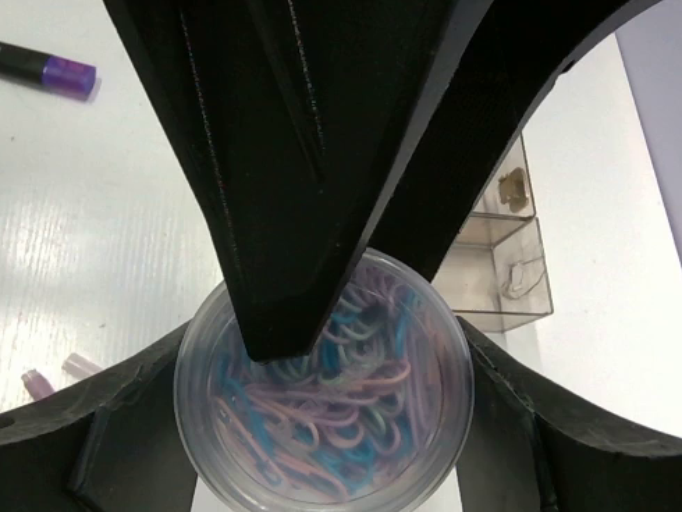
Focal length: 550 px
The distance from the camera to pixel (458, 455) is 0.108m.
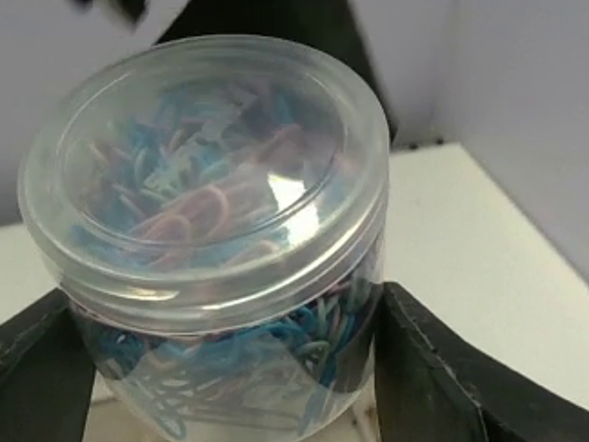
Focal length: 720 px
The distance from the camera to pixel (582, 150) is 0.535m.
